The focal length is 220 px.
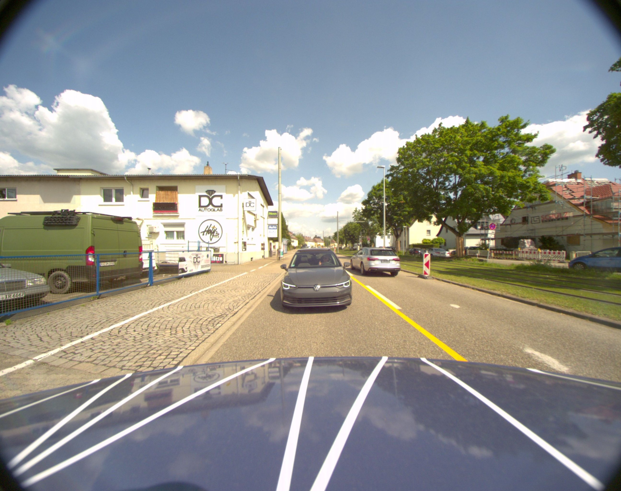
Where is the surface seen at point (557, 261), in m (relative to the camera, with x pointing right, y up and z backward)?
(23.26, -1.25, -20.62)

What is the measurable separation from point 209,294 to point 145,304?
5.93ft

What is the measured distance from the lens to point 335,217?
52.6 meters

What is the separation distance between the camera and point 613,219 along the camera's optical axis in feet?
73.1

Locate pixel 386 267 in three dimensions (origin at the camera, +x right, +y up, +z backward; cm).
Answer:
(305, -79, -889)

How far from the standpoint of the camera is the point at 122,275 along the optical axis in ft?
22.3

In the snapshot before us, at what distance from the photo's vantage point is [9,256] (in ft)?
21.7

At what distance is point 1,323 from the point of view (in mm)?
4097

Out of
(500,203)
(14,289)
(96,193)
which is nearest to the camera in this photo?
(14,289)

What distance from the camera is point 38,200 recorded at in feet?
58.8

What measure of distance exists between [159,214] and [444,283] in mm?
20437

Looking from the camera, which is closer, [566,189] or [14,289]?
[14,289]

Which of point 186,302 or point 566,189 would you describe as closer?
point 186,302

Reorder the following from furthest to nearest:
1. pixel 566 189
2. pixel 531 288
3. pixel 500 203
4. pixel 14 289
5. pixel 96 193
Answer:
pixel 566 189 > pixel 500 203 > pixel 96 193 > pixel 531 288 > pixel 14 289

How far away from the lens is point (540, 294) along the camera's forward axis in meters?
7.46

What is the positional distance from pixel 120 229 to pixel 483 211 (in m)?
28.5

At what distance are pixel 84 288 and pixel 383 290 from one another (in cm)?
993

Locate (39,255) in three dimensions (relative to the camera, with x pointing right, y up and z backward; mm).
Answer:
(-8222, -232, -6598)

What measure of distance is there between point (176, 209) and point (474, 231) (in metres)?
48.2

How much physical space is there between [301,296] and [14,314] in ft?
23.0

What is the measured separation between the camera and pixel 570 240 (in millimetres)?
24861

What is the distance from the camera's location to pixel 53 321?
15.6 ft
